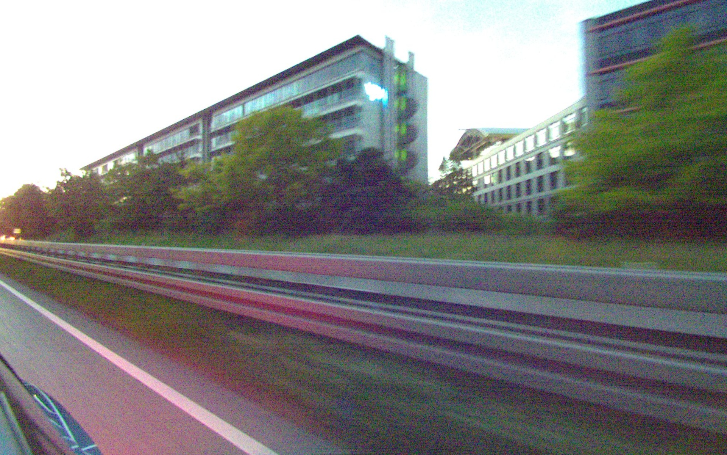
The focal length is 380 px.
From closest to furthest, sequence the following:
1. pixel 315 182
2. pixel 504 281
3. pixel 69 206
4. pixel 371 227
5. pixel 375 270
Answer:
pixel 504 281 < pixel 375 270 < pixel 371 227 < pixel 315 182 < pixel 69 206

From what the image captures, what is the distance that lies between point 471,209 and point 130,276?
81.3 feet

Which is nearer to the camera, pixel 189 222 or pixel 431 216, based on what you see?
pixel 431 216

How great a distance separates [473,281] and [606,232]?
11.9 metres

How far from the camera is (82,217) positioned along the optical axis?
5850cm

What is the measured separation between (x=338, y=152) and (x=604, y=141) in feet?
71.1

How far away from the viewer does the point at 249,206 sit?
46507 mm

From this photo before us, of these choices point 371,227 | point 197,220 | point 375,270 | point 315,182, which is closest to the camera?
point 375,270

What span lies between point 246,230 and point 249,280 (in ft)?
89.5

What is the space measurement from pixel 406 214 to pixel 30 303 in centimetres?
2418

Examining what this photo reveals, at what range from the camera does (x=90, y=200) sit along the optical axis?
194 feet

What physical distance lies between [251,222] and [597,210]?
3066 cm

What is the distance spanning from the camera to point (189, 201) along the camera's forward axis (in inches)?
1598

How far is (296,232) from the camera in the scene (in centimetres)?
3589

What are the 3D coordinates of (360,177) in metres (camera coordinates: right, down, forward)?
(0.19, -3.77, 29.94)

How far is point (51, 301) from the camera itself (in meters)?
8.45

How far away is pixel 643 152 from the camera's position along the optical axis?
1562 cm

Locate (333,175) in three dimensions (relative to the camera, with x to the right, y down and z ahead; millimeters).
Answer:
(-2196, -4436, 33842)

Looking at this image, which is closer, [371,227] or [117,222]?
[371,227]

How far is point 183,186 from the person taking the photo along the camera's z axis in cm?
4730

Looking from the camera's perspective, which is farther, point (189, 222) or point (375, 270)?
point (189, 222)

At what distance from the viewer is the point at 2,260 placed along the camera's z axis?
1690 cm

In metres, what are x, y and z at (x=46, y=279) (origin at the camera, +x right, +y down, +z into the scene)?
(-8.18, 1.36, 9.93)
